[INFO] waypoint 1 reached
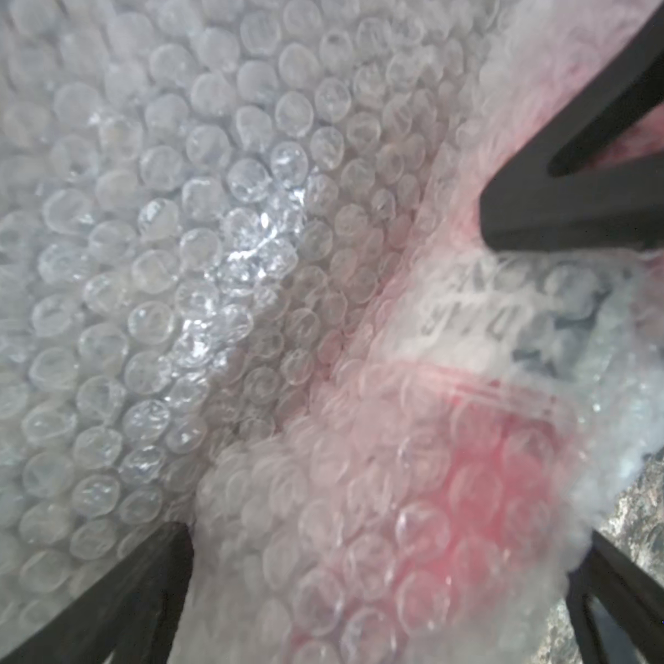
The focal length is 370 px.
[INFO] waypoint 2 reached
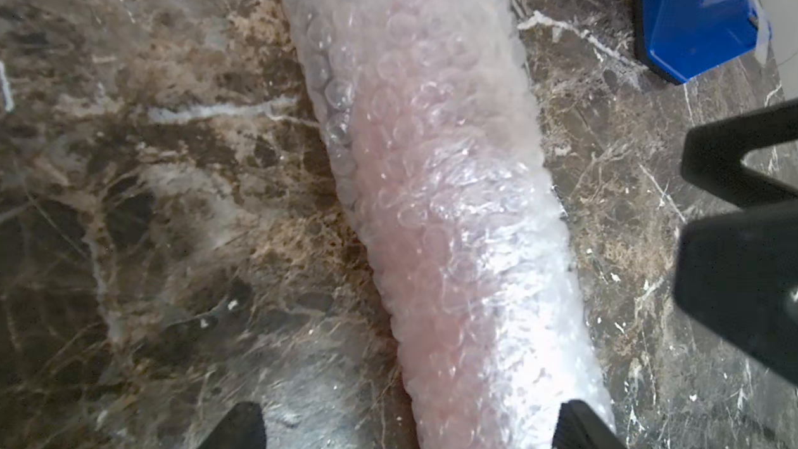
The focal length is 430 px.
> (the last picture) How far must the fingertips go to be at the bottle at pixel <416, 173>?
About 6.2 cm
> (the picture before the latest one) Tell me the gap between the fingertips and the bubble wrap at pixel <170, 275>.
About 8.1 cm
